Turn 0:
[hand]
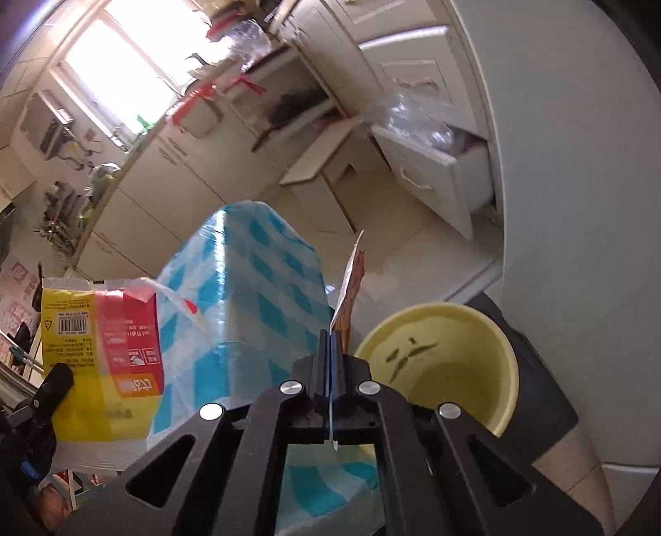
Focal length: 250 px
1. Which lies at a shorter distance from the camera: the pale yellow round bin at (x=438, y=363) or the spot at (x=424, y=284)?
the pale yellow round bin at (x=438, y=363)
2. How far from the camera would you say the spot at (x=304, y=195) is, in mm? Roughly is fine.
816 millimetres
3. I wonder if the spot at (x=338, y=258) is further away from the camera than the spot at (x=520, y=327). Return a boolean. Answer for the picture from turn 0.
true
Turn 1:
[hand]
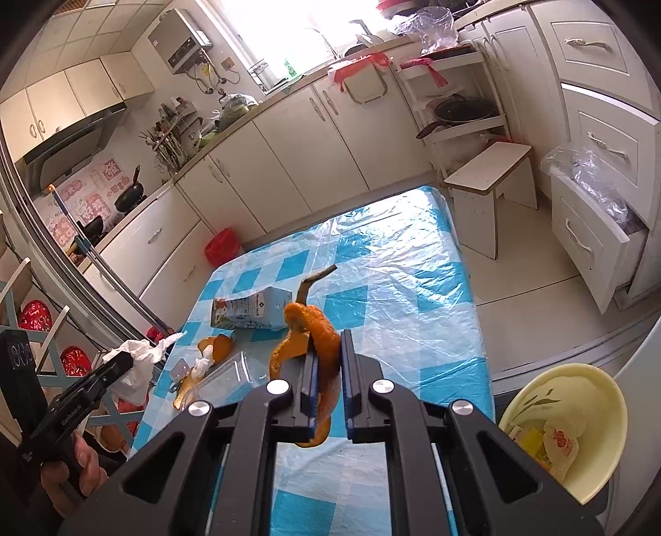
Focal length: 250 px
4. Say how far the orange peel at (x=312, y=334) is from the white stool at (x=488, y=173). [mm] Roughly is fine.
769 millimetres
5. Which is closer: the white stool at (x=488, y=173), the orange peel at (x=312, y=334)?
the orange peel
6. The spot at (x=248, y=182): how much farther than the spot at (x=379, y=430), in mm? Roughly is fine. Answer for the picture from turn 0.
1173 millimetres
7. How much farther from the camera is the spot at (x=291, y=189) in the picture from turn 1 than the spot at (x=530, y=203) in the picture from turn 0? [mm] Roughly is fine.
1214 millimetres
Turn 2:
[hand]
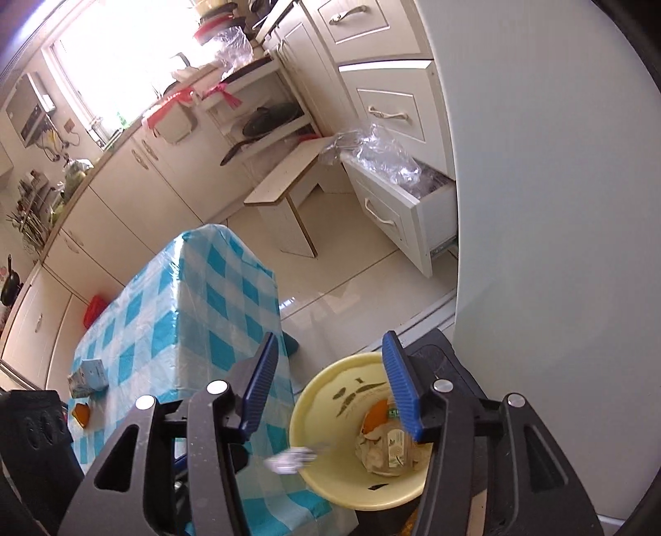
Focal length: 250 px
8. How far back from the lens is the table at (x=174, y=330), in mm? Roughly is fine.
251 millimetres
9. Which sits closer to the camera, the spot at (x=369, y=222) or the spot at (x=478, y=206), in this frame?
the spot at (x=478, y=206)
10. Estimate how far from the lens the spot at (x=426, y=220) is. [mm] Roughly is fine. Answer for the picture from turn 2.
446 millimetres
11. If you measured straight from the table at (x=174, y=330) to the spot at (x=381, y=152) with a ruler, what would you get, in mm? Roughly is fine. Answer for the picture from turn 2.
489 millimetres
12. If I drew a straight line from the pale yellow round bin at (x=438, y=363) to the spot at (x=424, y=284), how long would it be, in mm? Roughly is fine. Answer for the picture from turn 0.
230 millimetres
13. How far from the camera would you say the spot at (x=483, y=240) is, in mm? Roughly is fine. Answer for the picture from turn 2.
182 millimetres
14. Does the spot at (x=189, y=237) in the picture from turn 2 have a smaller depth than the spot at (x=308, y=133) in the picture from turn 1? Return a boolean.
true
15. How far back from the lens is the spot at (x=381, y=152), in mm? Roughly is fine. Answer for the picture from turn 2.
480 millimetres
